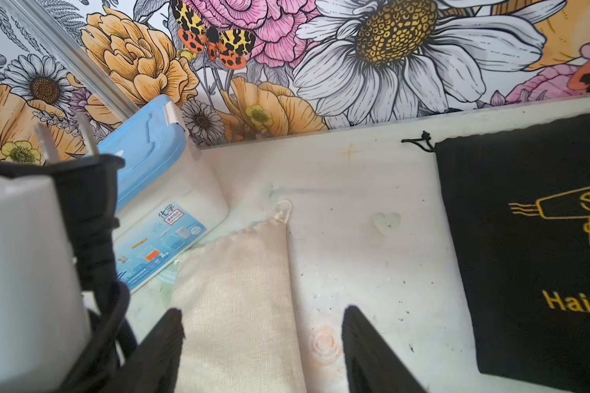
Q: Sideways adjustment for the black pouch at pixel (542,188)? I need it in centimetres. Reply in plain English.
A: Something like 28.6 cm to the right.
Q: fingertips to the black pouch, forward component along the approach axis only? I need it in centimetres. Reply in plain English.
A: About 17.2 cm, forward only.
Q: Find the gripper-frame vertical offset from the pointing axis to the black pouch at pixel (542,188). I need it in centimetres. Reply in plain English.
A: Go 4.8 cm down.
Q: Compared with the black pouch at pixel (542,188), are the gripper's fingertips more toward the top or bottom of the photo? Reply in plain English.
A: The gripper's fingertips are nearer the bottom of the photo than the black pouch at pixel (542,188).
